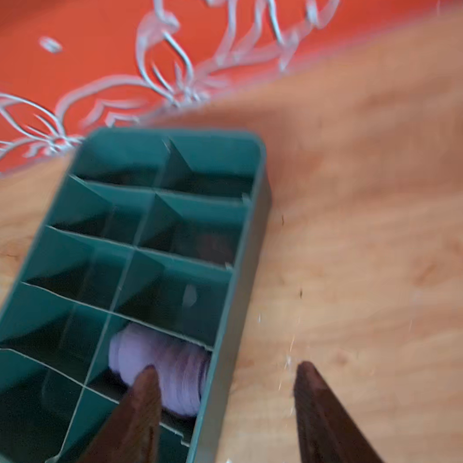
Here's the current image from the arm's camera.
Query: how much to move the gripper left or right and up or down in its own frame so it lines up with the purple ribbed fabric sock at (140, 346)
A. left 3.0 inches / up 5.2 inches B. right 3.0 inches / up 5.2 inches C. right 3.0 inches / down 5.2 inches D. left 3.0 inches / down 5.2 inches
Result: D
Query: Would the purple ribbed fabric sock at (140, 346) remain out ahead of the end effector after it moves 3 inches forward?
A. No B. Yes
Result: B
